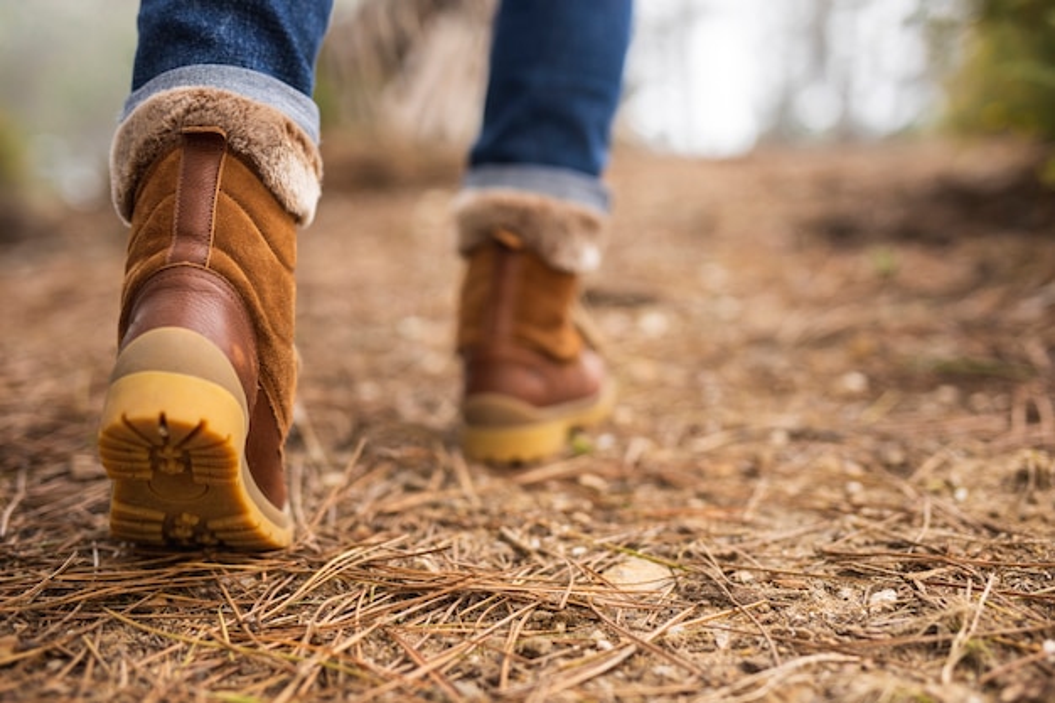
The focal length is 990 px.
Am I right that the brown leather boot at (201, 353) is wider than 50 mm?
a. Yes b. No
=> a
Planning a pinch grasp on the shearling cuff at (243, 139): how wide is it?
a. 185 mm b. 127 mm
=> b
How broad is the boot sole at (182, 449)?
a. 85 mm b. 59 mm
=> a
Check whether the brown leather heel panel at (198, 316) measures more than 60 mm from side to side.
a. No b. Yes
=> b
